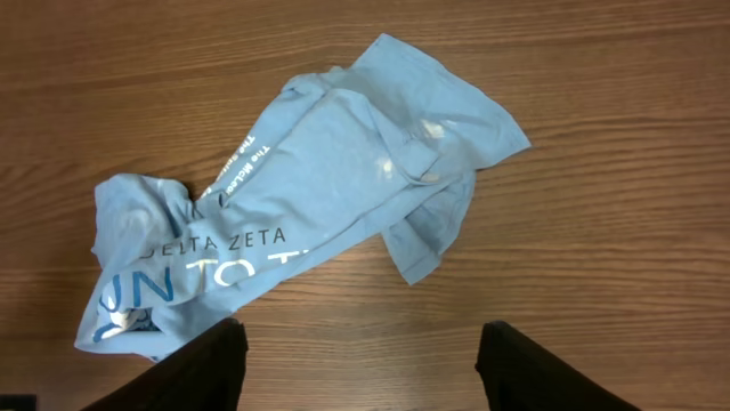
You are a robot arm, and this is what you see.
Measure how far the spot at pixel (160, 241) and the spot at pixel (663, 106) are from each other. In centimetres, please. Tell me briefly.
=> Best guess: 52.3 centimetres.
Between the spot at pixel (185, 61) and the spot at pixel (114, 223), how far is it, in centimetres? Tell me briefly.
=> Roughly 19.6 centimetres.
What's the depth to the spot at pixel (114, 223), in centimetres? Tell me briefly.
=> Depth: 40.5 centimetres.
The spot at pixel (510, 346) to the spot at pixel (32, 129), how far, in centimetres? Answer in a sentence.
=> The distance is about 56.0 centimetres.
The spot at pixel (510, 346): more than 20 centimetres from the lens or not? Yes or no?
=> No.
